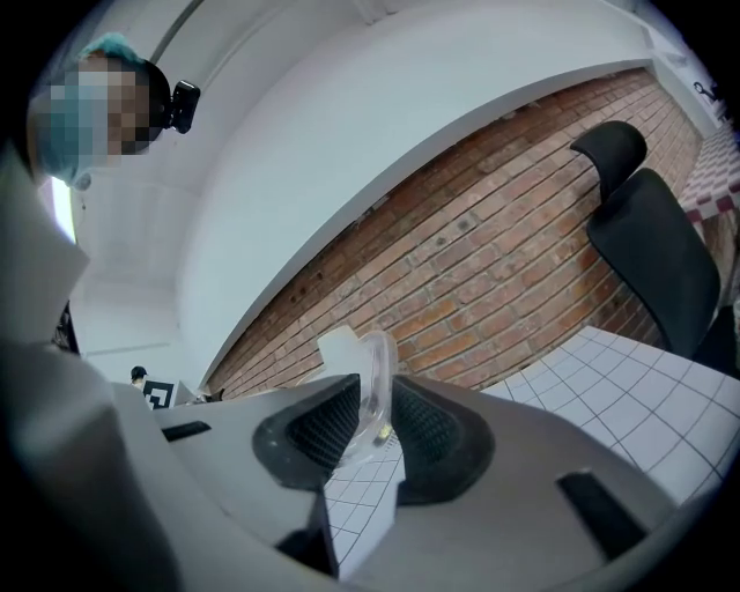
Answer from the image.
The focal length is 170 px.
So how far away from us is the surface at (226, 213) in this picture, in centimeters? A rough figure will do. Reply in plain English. The distance between the lens and the surface at (226, 213) is 88 cm.
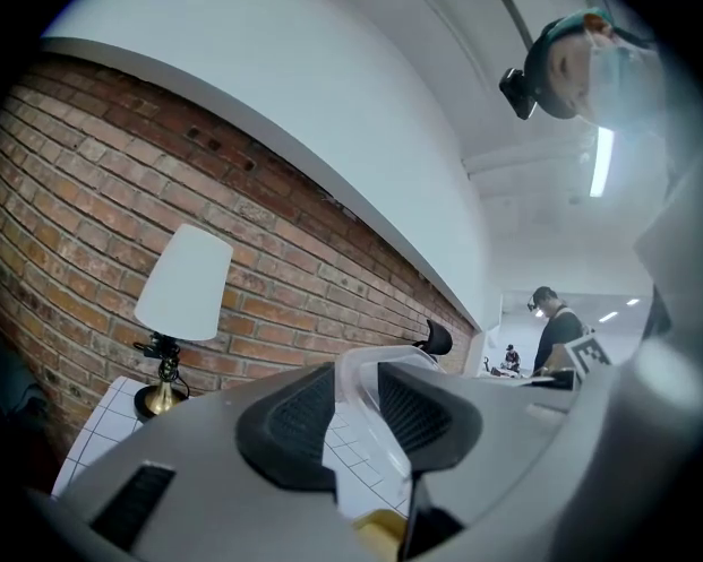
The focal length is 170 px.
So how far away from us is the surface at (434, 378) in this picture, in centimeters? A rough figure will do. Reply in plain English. The distance between the lens and the surface at (434, 378) is 8 cm.
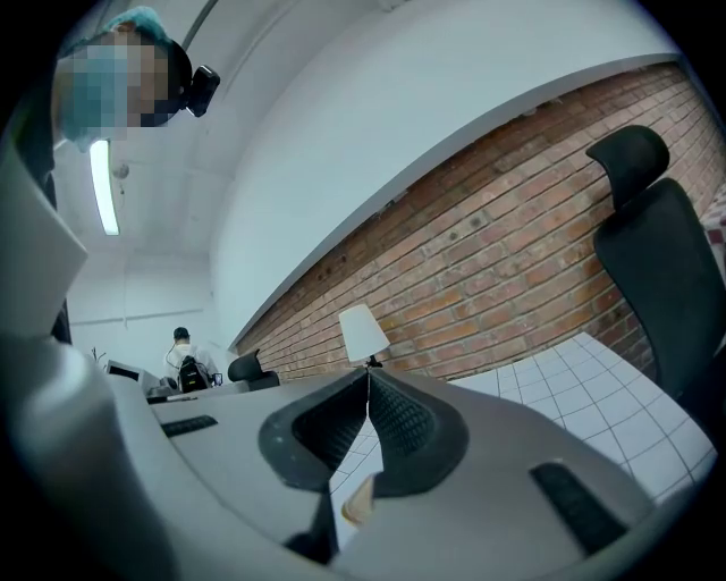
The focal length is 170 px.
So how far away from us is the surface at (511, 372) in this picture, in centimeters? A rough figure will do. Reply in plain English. The distance between the lens and the surface at (511, 372) is 38 cm.
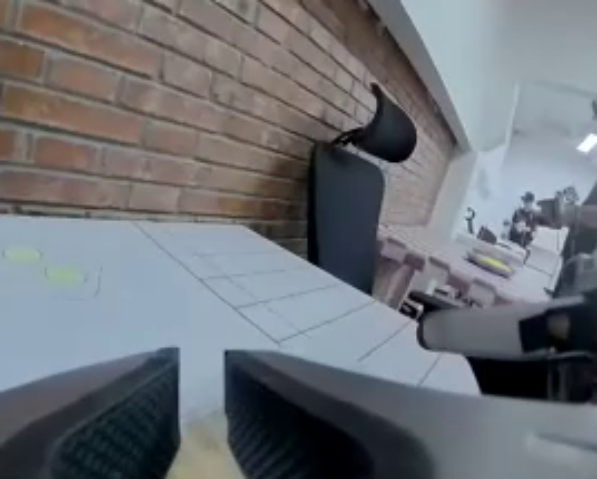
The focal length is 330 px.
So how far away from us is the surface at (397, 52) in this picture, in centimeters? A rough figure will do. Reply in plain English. The distance between the lens and the surface at (397, 52) is 119 cm.
